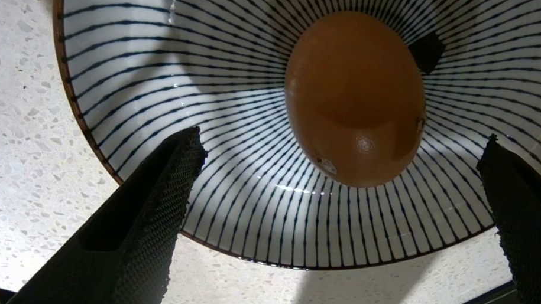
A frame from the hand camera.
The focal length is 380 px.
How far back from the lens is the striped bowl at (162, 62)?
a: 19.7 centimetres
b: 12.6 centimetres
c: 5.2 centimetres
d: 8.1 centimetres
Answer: b
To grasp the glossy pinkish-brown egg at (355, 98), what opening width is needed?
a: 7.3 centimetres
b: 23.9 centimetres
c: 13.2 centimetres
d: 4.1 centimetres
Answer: d
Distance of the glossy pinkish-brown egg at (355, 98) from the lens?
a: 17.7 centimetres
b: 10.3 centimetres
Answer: b
